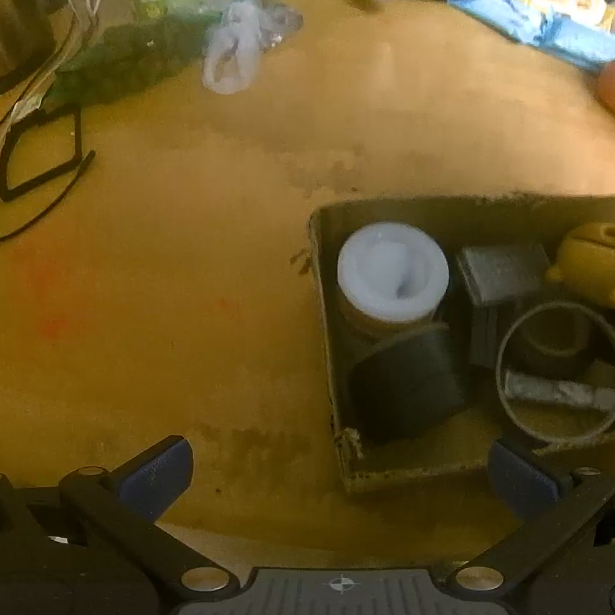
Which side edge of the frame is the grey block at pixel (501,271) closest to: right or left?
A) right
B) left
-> A)
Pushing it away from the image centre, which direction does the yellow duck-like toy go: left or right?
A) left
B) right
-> B)
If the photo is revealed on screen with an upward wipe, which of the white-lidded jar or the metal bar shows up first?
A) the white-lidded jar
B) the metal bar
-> B)
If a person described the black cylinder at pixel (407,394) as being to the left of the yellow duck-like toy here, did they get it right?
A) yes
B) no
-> A)
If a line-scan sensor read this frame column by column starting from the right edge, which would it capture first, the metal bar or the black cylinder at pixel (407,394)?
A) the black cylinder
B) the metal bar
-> B)
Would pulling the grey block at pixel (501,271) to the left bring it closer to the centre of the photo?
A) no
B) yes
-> B)
